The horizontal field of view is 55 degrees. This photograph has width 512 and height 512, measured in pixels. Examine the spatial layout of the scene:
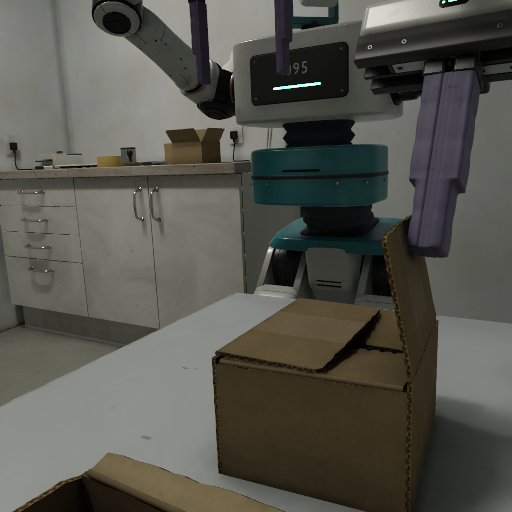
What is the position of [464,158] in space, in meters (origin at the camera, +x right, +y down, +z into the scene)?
(0.129, -0.061, 0.305)

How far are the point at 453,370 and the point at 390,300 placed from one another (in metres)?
0.601

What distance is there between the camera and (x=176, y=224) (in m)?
2.031

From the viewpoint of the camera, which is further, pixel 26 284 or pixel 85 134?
pixel 85 134

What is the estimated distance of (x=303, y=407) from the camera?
29.6 cm

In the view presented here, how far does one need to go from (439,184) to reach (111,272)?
83.49 inches

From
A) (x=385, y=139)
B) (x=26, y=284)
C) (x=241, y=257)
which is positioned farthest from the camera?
(x=26, y=284)

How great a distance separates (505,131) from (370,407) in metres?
1.907

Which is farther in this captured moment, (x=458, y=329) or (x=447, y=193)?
(x=458, y=329)

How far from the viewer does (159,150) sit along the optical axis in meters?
2.694

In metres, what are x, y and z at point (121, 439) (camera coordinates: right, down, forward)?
(-0.104, 0.142, 0.380)

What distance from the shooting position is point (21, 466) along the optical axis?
0.350 m

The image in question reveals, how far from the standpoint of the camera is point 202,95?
1.069 metres

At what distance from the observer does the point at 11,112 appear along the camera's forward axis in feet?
8.774

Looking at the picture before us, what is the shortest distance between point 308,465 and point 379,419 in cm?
5.8

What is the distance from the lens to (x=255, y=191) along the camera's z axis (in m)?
1.054

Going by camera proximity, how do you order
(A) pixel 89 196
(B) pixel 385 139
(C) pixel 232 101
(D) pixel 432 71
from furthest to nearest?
(A) pixel 89 196 > (B) pixel 385 139 > (C) pixel 232 101 > (D) pixel 432 71

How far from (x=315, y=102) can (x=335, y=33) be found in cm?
12.3

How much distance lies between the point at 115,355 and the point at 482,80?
44.2 centimetres

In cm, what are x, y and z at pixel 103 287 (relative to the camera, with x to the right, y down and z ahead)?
(-72.0, 14.9, 231.6)

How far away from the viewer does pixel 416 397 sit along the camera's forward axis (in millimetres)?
282

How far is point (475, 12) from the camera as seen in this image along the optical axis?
1.014ft

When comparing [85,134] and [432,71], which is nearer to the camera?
[432,71]
